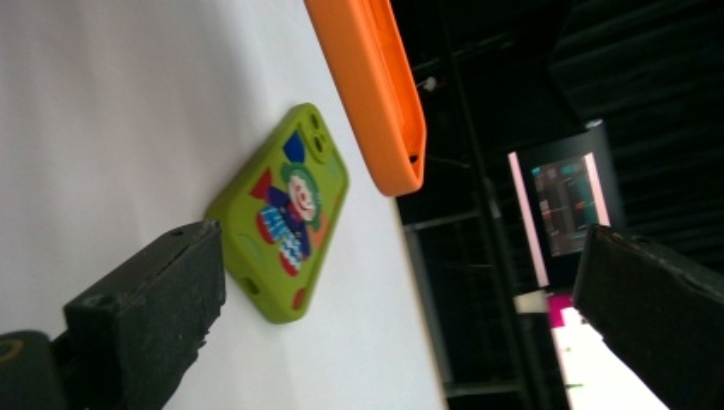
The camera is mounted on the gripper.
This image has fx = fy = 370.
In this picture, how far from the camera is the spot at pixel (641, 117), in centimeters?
approx. 147.7 centimeters
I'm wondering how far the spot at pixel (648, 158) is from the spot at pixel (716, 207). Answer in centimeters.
approx. 30.8 centimeters
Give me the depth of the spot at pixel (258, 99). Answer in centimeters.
approx. 22.8 centimeters
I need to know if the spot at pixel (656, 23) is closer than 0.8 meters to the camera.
no
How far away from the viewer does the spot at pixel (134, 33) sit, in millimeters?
approx. 152 millimeters
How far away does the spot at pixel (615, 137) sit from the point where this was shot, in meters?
approx. 1.510 meters
